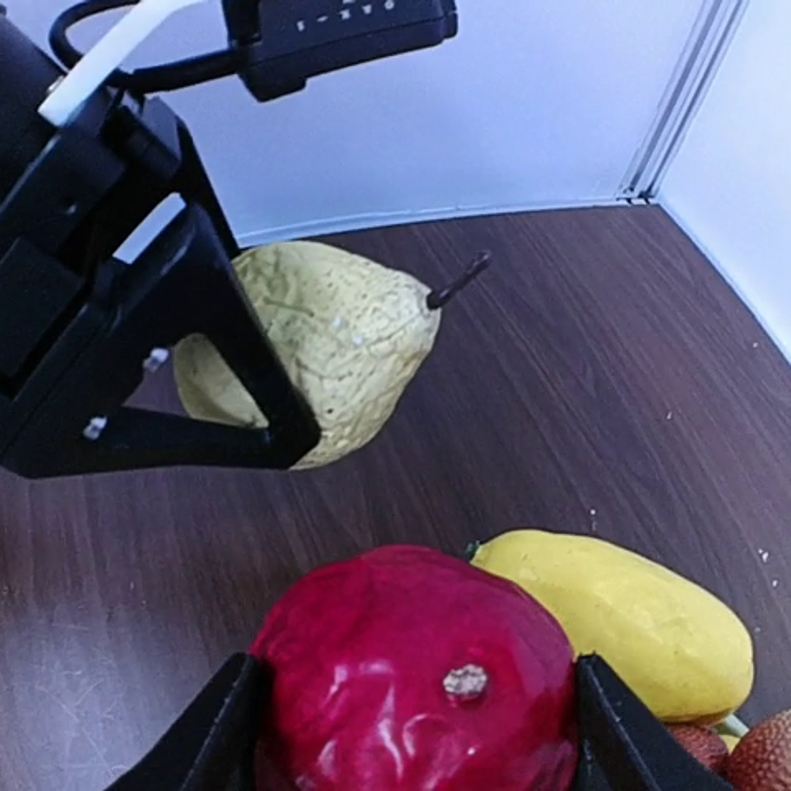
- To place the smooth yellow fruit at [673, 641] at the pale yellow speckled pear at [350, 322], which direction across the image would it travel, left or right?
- Left.
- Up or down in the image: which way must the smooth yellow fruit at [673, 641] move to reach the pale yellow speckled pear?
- Up.
